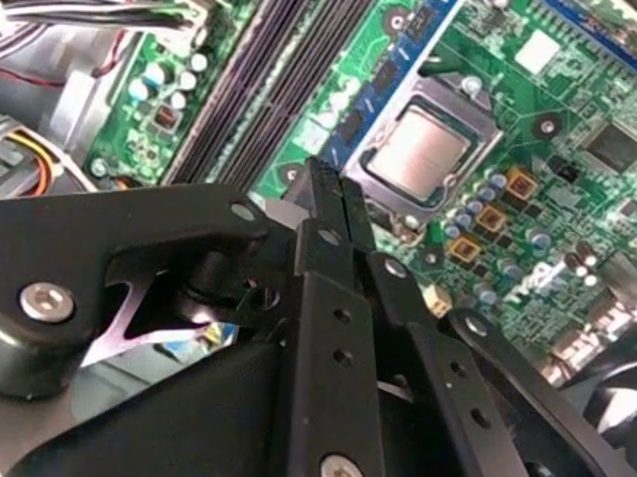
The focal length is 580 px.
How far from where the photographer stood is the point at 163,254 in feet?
0.327

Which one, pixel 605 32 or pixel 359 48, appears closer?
pixel 605 32

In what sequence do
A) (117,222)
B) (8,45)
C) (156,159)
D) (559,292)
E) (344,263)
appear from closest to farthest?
1. (117,222)
2. (344,263)
3. (8,45)
4. (156,159)
5. (559,292)

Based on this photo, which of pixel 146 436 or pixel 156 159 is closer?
pixel 146 436

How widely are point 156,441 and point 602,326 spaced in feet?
0.867

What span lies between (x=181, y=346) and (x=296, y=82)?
0.162m

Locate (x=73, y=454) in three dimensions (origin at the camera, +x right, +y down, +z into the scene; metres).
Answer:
(-0.026, 0.023, 0.060)

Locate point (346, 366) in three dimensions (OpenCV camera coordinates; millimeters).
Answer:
(4, 18, 84)

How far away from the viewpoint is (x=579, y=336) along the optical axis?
0.939 ft

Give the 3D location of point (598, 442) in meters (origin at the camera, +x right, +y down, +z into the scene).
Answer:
(0.049, 0.036, 0.105)

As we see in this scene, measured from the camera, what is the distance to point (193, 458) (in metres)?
0.066

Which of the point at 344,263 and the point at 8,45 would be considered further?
the point at 8,45

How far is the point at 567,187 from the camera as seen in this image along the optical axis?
254 mm

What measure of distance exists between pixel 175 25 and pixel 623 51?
0.158 m

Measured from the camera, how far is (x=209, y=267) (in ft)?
0.362

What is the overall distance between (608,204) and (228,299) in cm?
20.5

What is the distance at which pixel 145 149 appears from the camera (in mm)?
246

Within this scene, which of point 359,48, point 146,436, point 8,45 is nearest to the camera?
point 146,436

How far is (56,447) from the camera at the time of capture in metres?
0.060

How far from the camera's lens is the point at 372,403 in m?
0.080

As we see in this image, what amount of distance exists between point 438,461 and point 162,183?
0.629 ft

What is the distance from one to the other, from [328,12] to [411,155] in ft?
0.216

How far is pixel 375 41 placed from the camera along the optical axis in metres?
0.224
